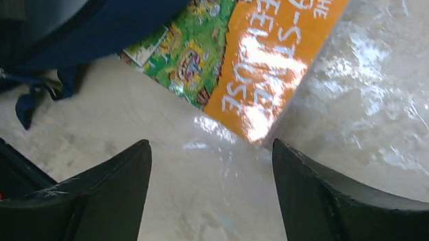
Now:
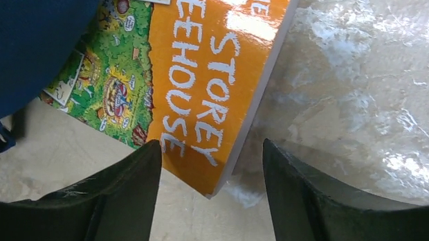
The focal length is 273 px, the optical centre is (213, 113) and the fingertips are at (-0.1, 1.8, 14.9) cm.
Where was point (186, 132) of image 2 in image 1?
[246, 96]
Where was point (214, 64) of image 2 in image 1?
[278, 48]
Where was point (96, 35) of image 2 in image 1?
[183, 15]
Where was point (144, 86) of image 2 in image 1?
[216, 58]
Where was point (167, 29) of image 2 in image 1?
[245, 18]
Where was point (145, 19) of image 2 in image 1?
[229, 9]
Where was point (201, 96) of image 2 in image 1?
[262, 70]
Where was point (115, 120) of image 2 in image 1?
[184, 82]
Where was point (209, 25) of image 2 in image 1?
[279, 20]
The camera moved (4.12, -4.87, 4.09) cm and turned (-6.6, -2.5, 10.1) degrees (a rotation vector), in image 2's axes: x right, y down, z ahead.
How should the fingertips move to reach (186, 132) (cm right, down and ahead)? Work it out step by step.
Match in image 1: (246, 96)
Lens distortion: small
Corrected for the turn = (246, 96) rotated by (6.6, 2.5, -10.1) degrees = (252, 57)
Parallax in y = 57 − 132 = -75 px
Pixels from centre = 57 − 113 = -56 px
Depth = (focal length × move down − pixels from centre × move ahead) ÷ parallax = (273 × (-4.87) − (-56) × 4.09) ÷ (-75) = (-1329.51 − (-229.04)) ÷ (-75) = -1100.47 ÷ (-75) = 14.7 cm
Right of the camera = (x − centre x) × depth ÷ focal length = (186 − 213) × 14.7 ÷ 273 = -1.5 cm
Down from the camera = (y − centre y) × depth ÷ focal length = (132 − 113) × 14.7 ÷ 273 = 1.0 cm
From the fingertips = (right, down, depth) − fingertips = (-1.5, 1.0, 14.7) − (-0.1, 1.8, 14.9) = (-1.4, -0.8, -0.2) cm
Would the fingertips close on that exact spot? yes
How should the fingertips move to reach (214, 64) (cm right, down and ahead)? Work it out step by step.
Match in image 1: (278, 48)
Lens distortion: small
Corrected for the turn = (278, 48) rotated by (6.6, 2.5, -10.1) degrees = (277, 1)
Parallax in x = 277 − 214 = 63 px
Pixels from centre = 277 − 213 = 64 px
Depth = (focal length × move right − pixels from centre × move ahead) ÷ parallax = (273 × 4.12 − 64 × 4.09) ÷ 63 = (1124.76 − 261.76) ÷ 63 = 863 ÷ 63 = 13.7 cm
Right of the camera = (x − centre x) × depth ÷ focal length = (214 − 213) × 13.7 ÷ 273 = 0.1 cm
Down from the camera = (y − centre y) × depth ÷ focal length = (64 − 113) × 13.7 ÷ 273 = -2.5 cm
From the fingertips = (right, down, depth) − fingertips = (0.1, -2.5, 13.7) − (-0.1, 1.8, 14.9) = (0.2, -4.3, -1.2) cm
Would the fingertips close on that exact spot? no
